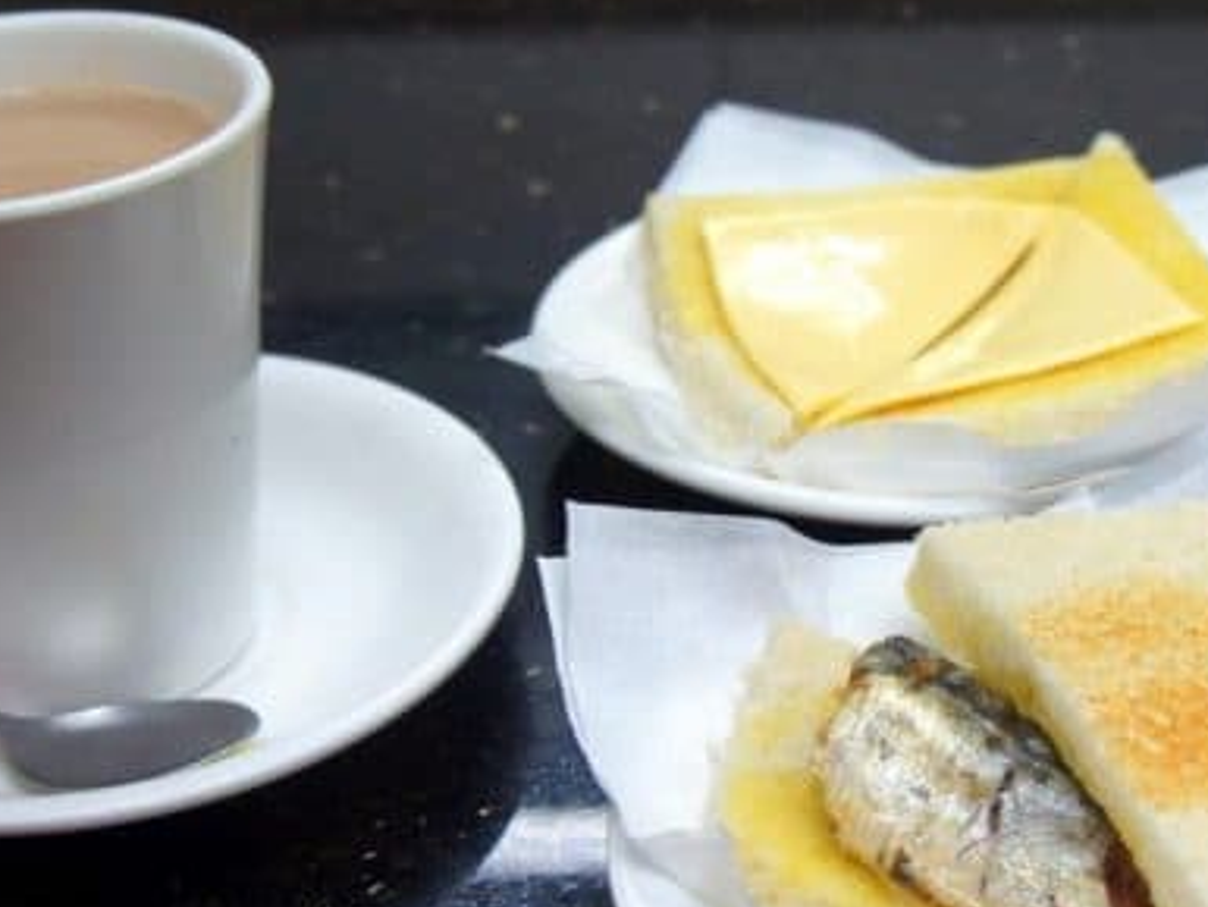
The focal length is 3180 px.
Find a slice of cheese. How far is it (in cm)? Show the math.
Pixel: (1036, 318)
Opposite edges: (820, 418), (1149, 268)
Apparent span = sqrt((1149 - 820)**2 + (418 - 268)**2) = 362 px
Real span ~ 8.0 cm
Depth = focal length * real span / apparent span = 3180 * 8.0 / 362 = 70.3 cm
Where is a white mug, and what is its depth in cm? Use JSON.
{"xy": [10, 353], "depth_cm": 56.8}
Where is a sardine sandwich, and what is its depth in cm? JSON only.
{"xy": [1134, 792], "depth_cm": 52.2}
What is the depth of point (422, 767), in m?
0.61
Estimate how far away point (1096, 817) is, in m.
0.53
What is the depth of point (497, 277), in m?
0.79
